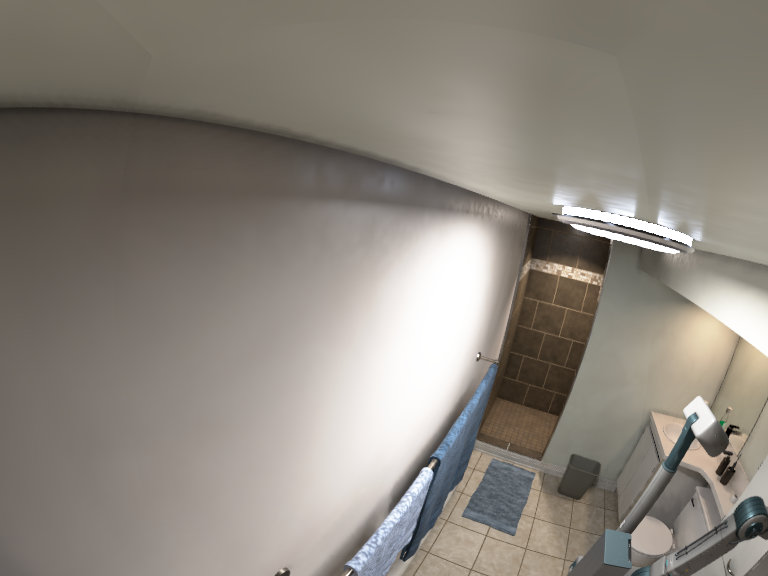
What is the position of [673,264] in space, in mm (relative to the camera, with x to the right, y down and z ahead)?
(1410, -114, 1250)

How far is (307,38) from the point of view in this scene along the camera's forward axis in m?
0.091

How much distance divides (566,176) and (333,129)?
0.760 feet

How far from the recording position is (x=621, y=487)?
1.979 metres

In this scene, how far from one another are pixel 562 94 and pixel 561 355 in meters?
3.598

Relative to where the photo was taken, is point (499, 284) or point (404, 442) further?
point (499, 284)

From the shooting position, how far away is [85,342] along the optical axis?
0.185m

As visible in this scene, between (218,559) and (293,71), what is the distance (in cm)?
55.8

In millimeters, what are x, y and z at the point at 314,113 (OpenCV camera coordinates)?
(-47, -117, 207)

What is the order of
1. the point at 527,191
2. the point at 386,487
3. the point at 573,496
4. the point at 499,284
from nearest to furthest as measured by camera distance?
the point at 527,191
the point at 386,487
the point at 499,284
the point at 573,496

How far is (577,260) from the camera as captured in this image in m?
2.940

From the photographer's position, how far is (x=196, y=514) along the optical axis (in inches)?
11.86

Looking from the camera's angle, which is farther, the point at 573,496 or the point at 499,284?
the point at 573,496

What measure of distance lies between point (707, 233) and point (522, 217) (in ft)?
5.512

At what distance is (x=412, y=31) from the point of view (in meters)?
0.082

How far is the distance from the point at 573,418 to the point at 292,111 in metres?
2.898

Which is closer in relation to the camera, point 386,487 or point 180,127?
point 180,127

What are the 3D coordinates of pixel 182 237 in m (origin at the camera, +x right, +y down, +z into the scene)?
(-0.166, -0.042, 0.248)

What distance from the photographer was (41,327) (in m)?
0.151

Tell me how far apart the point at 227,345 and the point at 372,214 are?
28.2cm

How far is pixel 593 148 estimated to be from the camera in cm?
17.0

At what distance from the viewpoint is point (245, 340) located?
1.105 ft

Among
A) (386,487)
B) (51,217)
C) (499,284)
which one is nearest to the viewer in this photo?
(51,217)
